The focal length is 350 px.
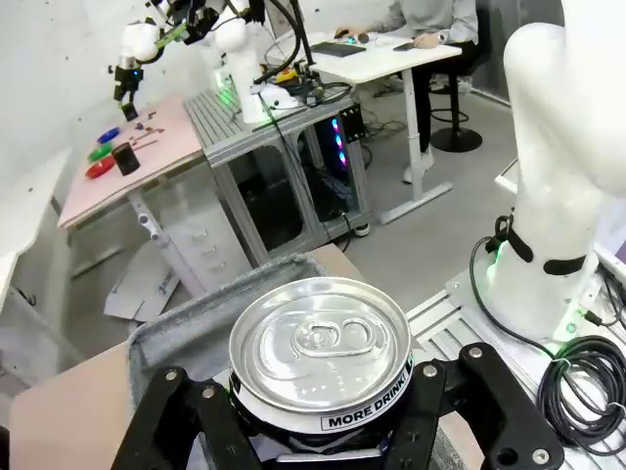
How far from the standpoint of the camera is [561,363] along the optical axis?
1.190 ft

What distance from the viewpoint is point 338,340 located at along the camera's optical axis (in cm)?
10.7

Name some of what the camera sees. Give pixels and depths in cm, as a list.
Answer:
- can (318, 347): 10.6 cm

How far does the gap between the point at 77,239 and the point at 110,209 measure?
1.295ft

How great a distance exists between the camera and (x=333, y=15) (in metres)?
2.034

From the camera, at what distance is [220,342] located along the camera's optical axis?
1.195ft

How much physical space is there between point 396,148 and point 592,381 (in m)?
2.152

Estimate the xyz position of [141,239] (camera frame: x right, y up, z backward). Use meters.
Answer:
(-1.185, 0.008, -2.253)

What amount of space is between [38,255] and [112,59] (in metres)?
1.525

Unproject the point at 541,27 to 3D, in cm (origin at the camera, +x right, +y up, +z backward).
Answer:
(21.2, 19.7, -23.7)

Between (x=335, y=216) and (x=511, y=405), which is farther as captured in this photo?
(x=335, y=216)

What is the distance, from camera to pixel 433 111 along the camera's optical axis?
261.8 centimetres

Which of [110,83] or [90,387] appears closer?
[90,387]

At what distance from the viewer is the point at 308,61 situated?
58.15 inches

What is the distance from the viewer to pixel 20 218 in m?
1.158

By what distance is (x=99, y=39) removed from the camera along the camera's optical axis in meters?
1.981

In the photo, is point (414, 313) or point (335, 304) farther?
point (414, 313)

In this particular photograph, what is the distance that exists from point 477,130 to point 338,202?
140.2cm
